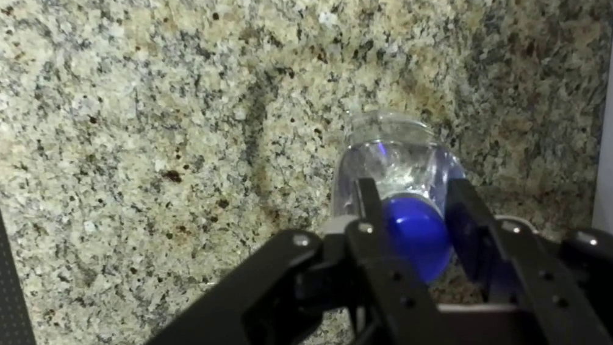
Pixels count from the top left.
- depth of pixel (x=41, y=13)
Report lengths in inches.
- 12.1 in.
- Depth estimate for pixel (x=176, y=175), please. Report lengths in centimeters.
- 33.8 cm.
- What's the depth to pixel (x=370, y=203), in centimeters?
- 14.4 cm.
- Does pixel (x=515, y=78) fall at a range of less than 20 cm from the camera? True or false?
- False.
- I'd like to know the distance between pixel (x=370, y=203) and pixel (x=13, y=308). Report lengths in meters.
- 1.459 m.
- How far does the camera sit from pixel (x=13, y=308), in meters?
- 1.291 m.
